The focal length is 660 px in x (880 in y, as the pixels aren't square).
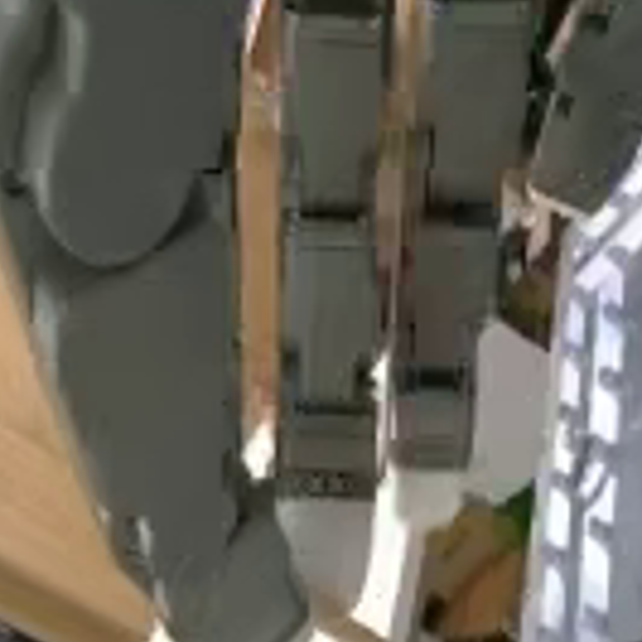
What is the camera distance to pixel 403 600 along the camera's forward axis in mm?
543

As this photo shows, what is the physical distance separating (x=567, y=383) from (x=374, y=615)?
33.9cm

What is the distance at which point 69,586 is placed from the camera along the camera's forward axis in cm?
219.0

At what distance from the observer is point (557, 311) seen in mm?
320

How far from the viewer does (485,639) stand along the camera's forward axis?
0.87 meters

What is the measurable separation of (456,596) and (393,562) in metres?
1.45

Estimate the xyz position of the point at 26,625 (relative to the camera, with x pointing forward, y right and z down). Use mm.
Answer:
(2326, -1079, 838)

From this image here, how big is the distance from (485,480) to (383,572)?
145 millimetres

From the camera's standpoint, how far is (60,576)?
7.193 feet

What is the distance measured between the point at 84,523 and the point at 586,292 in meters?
2.27

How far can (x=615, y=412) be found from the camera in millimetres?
250

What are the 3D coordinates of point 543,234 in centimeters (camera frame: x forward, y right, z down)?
(194.7, 64.1, -18.6)

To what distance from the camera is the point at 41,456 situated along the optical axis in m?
2.34

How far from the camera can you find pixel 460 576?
6.350 feet
